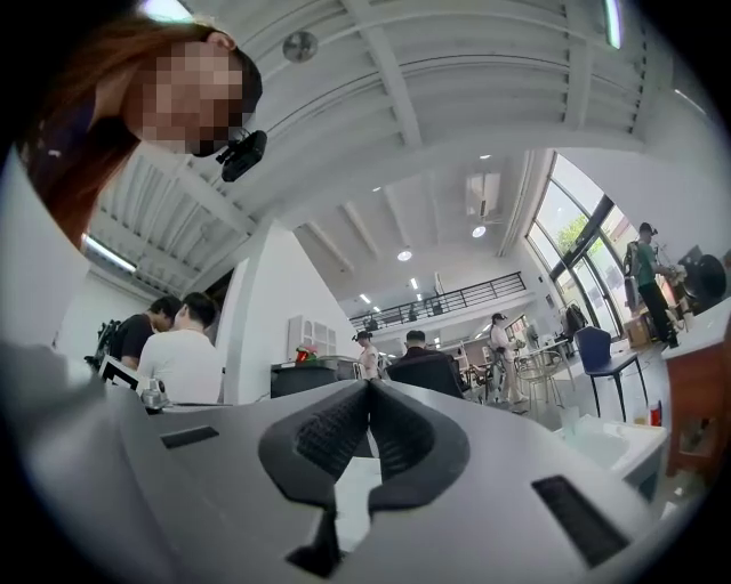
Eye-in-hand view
Question: Given the point at <390, 205> and the point at <316, 153>, return the one farther from the camera.
Answer: the point at <390, 205>

Question: Given the point at <470, 208> and the point at <313, 325>, return the one farther from the camera.
Answer: the point at <470, 208>

Question: Given the point at <319, 224> and the point at <328, 184>, return the one farther from the camera.
Answer: the point at <319, 224>

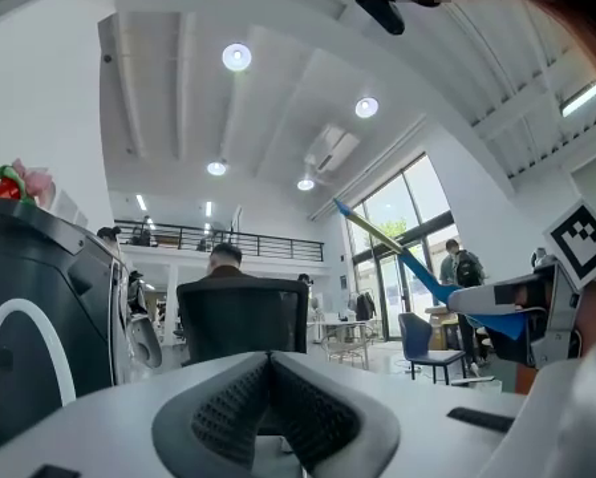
Question: Given the point at <288, 144> and the point at <112, 381>, return the one farther from the camera.
Answer: the point at <288, 144>

Question: Given the point at <421, 299> and the point at <197, 169>, return the one farther from the camera.
Answer: the point at <197, 169>

Question: Given the point at <263, 100> and the point at <92, 166>, return the one farther from the camera.
Answer: the point at <263, 100>

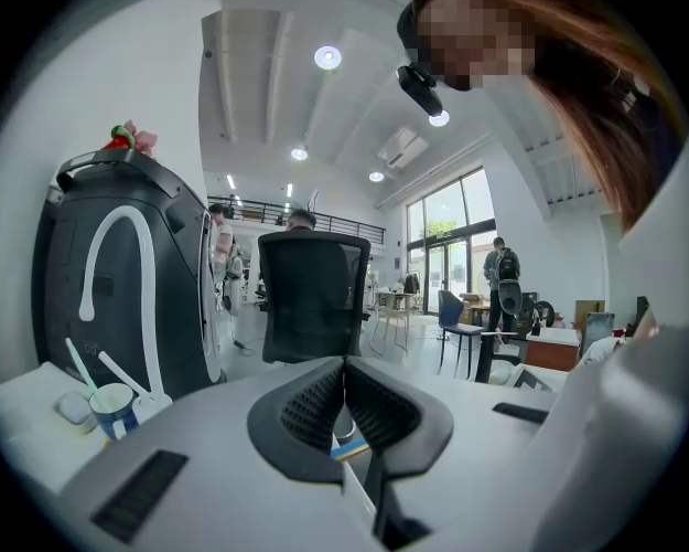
Question: Given the point at <235, 332> and the point at <198, 262>, return the one farther from the camera.
Answer: the point at <235, 332>

Question: Given the point at <393, 198> and the point at <279, 319>, return the one farther from the camera.
Answer: the point at <393, 198>

Question: Given the point at <482, 265> and the point at <305, 205>, return the one farther from the camera.
Answer: the point at <305, 205>

